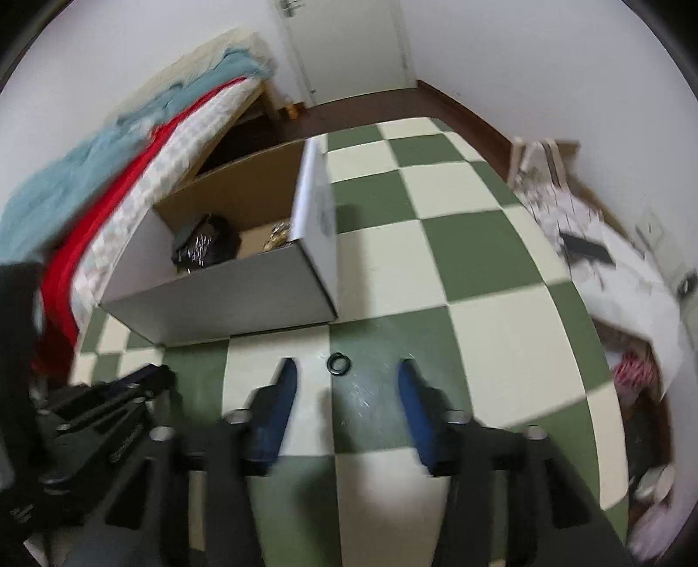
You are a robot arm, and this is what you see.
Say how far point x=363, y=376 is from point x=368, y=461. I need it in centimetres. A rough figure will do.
5 cm
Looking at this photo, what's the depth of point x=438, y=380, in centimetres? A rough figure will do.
13 cm
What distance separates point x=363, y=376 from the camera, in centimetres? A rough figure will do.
14 cm
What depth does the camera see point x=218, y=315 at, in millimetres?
153 mm
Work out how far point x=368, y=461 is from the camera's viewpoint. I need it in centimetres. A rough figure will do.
12 cm
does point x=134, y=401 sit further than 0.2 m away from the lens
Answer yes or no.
no
